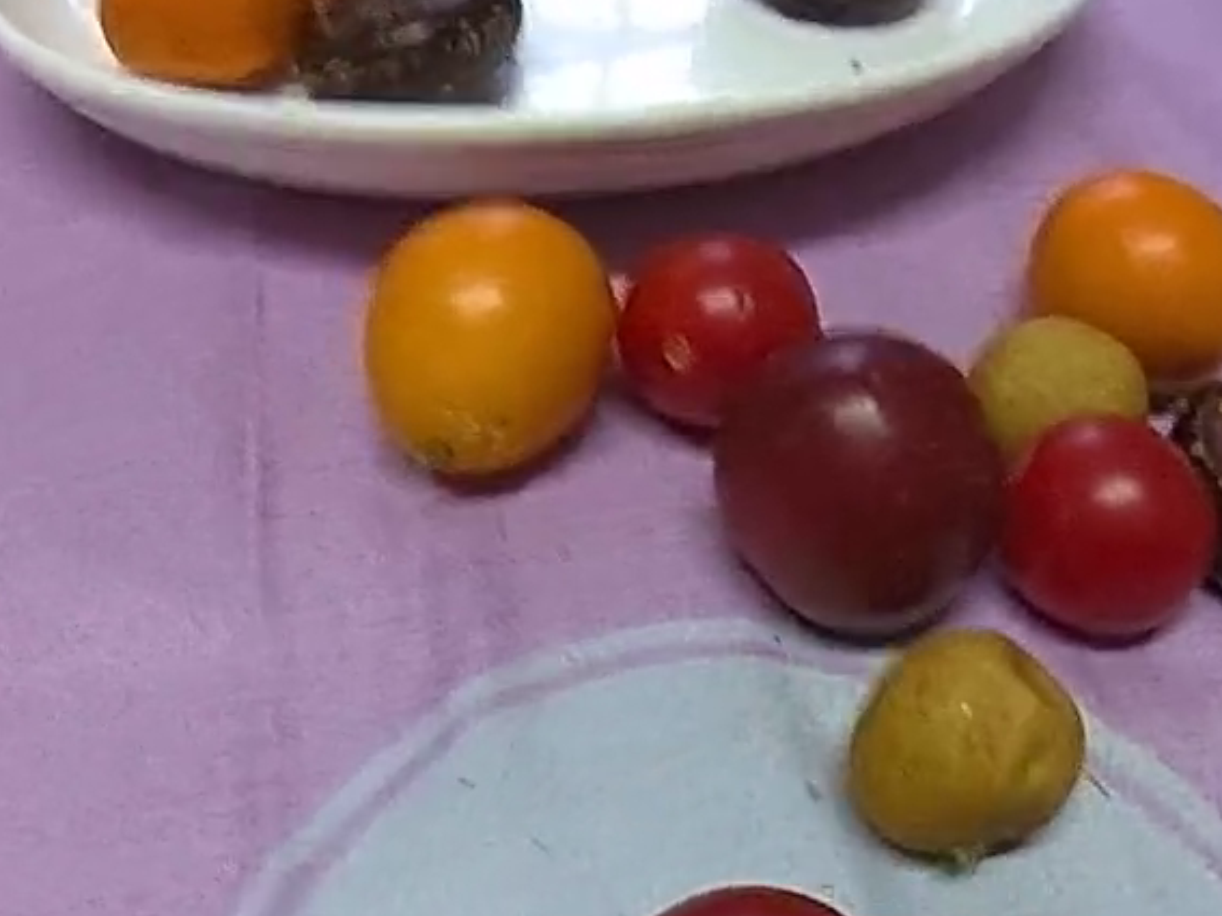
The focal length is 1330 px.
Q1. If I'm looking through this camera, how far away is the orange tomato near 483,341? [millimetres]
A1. 171 millimetres from the camera.

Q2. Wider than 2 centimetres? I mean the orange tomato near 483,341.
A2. yes

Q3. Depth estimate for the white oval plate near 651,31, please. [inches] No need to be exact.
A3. 10 inches, roughly.

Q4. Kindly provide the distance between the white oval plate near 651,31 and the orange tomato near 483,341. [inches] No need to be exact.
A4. About 5 inches apart.

